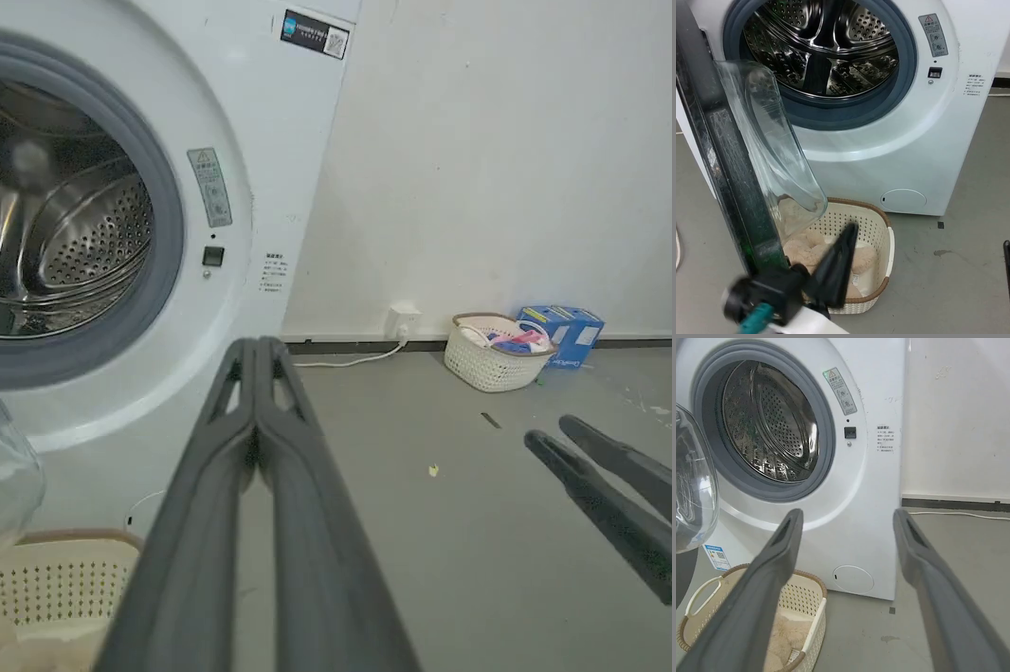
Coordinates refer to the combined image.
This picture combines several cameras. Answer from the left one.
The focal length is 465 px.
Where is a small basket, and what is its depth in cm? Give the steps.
Location: (490, 351)
Opposite edges: (450, 331), (538, 376)
Apparent span = √((538 - 450)² + (376 - 331)²) = 99 px
True span ≈ 28.1 cm
Distance = focal length × true span / apparent span = 465 × 28.1 / 99 = 132.0 cm
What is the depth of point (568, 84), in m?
1.12
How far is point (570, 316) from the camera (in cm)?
142.4
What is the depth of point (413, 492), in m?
0.93
